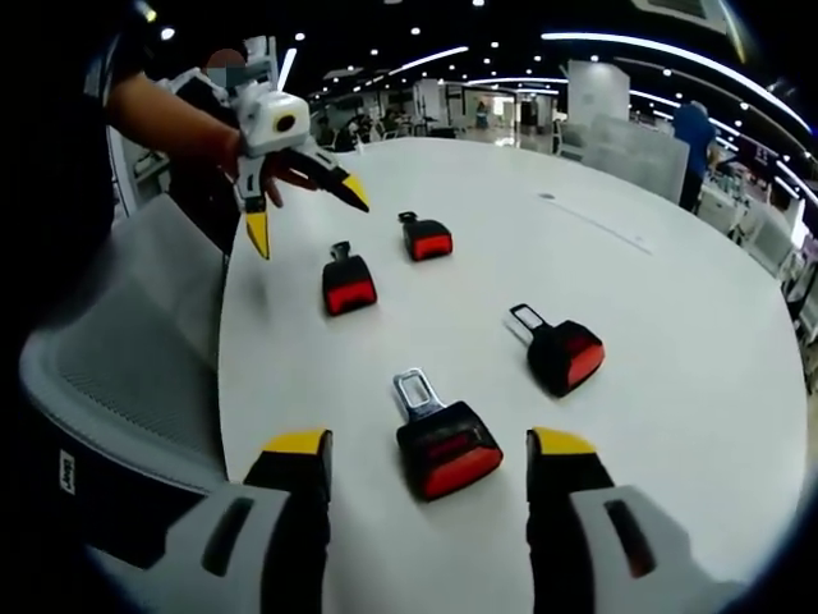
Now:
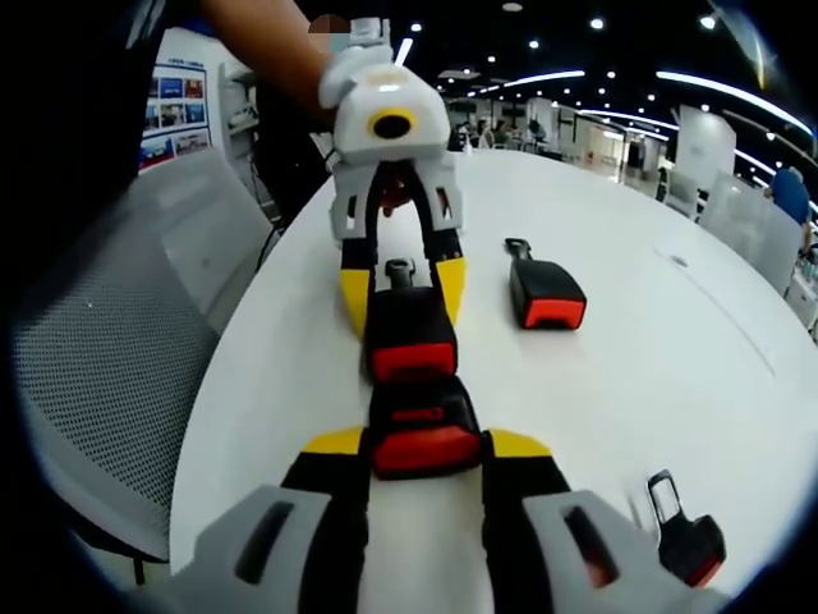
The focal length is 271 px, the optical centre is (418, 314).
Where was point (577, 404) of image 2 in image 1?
[457, 290]
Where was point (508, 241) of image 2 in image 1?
[400, 215]
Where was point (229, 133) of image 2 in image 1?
[136, 182]
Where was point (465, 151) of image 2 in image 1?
[358, 149]
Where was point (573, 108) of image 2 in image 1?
[459, 81]
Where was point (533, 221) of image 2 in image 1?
[424, 194]
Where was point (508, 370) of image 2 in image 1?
[410, 283]
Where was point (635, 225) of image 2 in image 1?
[511, 178]
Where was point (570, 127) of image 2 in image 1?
[459, 100]
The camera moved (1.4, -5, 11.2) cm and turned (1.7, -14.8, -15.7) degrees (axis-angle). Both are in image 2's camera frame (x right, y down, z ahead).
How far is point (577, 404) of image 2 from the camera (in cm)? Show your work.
Match in image 1: (457, 290)
Lens distortion: too large to triangulate
Depth by eye ~ 13.4 cm
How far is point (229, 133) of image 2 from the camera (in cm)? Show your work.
Match in image 1: (136, 182)
Lens distortion: too large to triangulate
Depth by eye ~ 140.8 cm
